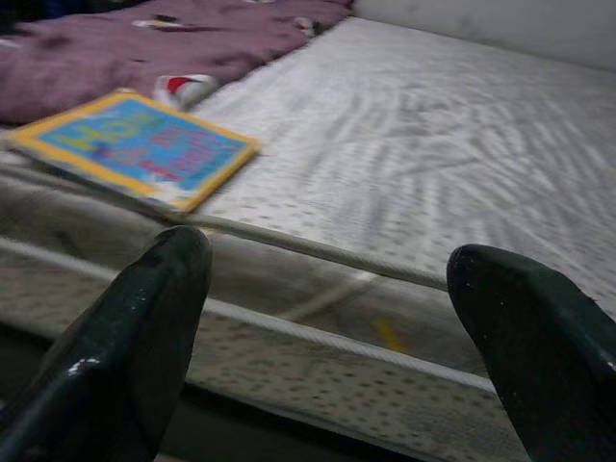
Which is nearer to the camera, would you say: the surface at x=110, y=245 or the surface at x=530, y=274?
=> The surface at x=530, y=274
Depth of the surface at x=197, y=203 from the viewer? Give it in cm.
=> 35.0 cm
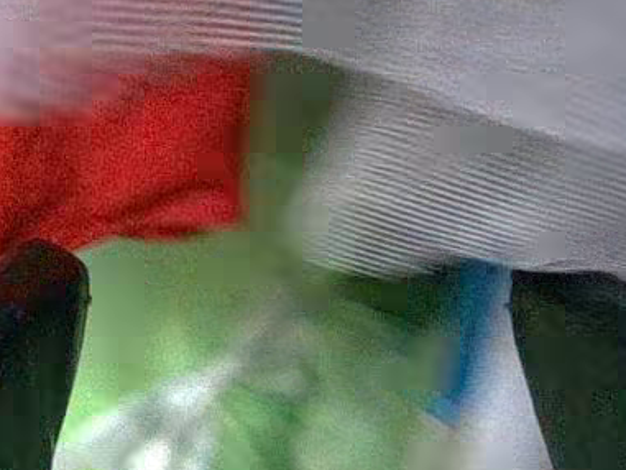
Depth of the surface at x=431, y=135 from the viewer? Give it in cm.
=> 7.6 cm
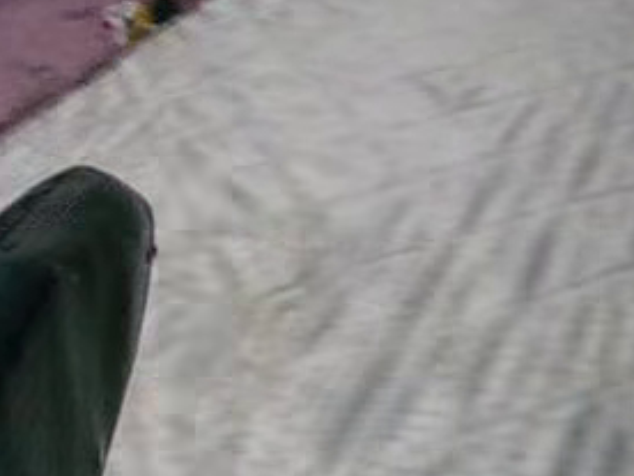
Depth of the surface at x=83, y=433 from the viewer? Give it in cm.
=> 8.6 cm
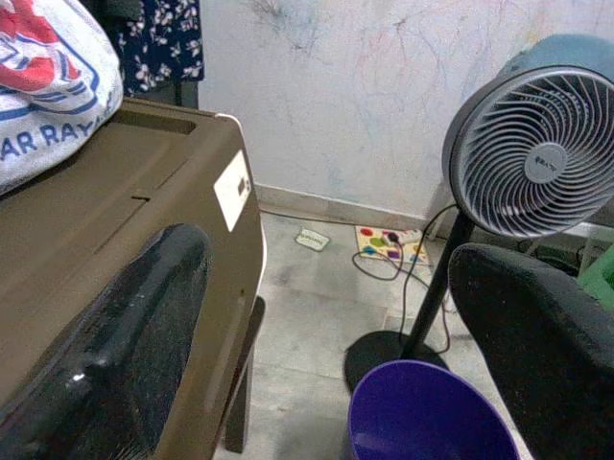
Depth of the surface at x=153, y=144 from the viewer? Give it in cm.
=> 37.1 cm
